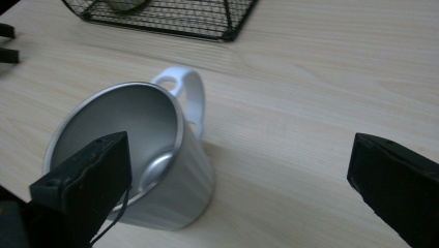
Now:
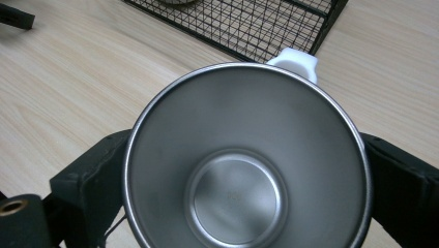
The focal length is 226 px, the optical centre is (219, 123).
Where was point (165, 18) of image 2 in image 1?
[119, 23]
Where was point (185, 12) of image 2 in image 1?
[135, 14]
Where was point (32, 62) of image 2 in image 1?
[20, 86]
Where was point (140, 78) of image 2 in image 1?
[103, 74]
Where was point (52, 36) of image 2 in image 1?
[34, 63]
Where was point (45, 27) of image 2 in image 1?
[29, 58]
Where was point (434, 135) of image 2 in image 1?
[370, 49]
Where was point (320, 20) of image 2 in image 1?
out of view
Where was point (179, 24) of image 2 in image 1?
[130, 24]
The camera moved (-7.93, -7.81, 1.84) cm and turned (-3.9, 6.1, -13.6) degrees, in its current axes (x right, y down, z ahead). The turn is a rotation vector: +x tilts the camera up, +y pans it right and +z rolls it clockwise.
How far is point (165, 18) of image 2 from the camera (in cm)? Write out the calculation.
In image 1: (119, 23)
Lens distortion: small
Corrected for the turn = (119, 23) rotated by (3.9, -6.1, 13.6) degrees = (116, -27)
Parallax in x = 116 - 165 = -49 px
Pixels from centre = 116 - 219 = -103 px
Depth = (focal length · move right - pixels from centre · move ahead) / parallax = (226 · (-7.93) - (-103) · 1.84) / (-49) = (-1792.18 - (-189.52)) / (-49) = -1602.66 / (-49) = 32.7 cm
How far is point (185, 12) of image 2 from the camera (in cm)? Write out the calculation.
In image 1: (135, 14)
Lens distortion: small
Corrected for the turn = (135, 14) rotated by (3.9, -6.1, 13.6) degrees = (135, -32)
Parallax in x = 135 - 185 = -50 px
Pixels from centre = 135 - 219 = -84 px
Depth = (focal length · move right - pixels from centre · move ahead) / parallax = (226 · (-7.93) - (-84) · 1.84) / (-50) = (-1792.18 - (-154.56)) / (-50) = -1637.62 / (-50) = 32.8 cm
